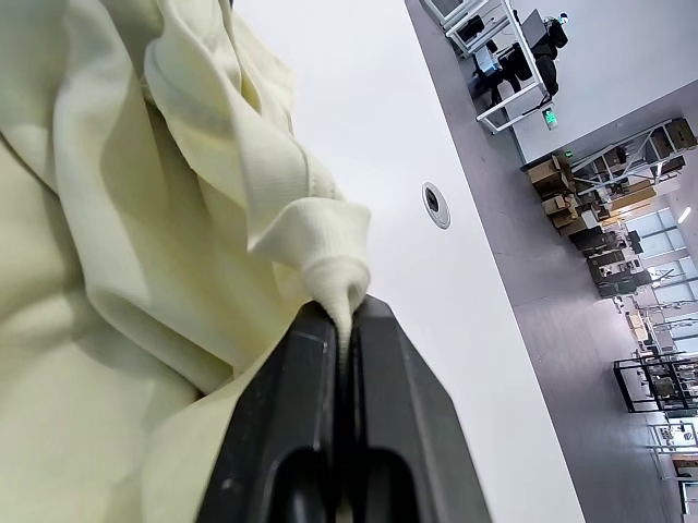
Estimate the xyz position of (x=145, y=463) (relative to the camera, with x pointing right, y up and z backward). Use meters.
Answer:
(-0.067, -0.061, -0.110)

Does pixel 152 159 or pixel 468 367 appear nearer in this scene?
pixel 152 159

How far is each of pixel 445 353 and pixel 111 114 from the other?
0.897 feet

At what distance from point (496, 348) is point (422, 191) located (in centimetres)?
19.7

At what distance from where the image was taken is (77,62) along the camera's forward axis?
0.419ft

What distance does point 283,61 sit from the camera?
0.245 m

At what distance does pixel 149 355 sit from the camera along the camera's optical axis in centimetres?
12.1

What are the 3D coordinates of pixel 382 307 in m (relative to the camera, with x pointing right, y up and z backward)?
(0.008, -0.007, -0.078)

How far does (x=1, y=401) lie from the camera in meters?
0.091

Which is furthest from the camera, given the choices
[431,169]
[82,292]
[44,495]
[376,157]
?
[431,169]

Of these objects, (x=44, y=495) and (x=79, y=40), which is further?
(x=79, y=40)

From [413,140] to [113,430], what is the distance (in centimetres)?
39.0

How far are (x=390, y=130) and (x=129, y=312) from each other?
1.047 feet

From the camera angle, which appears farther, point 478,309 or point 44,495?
point 478,309

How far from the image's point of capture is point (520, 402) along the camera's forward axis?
1.241 feet

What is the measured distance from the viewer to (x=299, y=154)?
105 millimetres

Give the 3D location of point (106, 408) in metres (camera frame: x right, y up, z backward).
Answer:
(-0.079, -0.042, -0.108)

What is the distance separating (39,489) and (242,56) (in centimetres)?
19.3

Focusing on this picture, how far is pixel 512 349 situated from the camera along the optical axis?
0.410 metres

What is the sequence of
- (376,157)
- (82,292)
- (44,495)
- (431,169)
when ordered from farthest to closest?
(431,169) > (376,157) > (82,292) > (44,495)

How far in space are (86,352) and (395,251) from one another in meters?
0.221

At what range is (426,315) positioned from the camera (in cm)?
28.8

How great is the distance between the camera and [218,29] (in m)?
0.150
